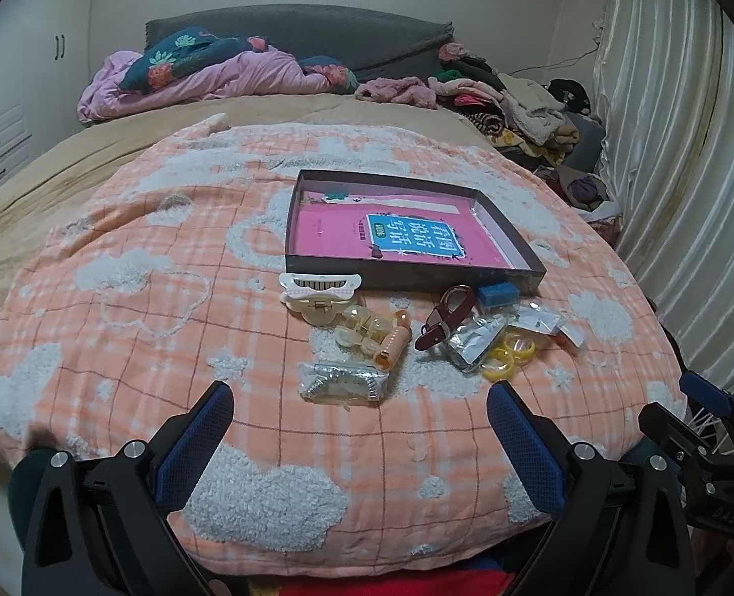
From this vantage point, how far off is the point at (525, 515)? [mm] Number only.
213
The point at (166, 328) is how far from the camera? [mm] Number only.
241
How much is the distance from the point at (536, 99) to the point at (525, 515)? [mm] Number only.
2055
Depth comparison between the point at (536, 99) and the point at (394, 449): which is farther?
point at (536, 99)
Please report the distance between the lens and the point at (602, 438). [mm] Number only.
239
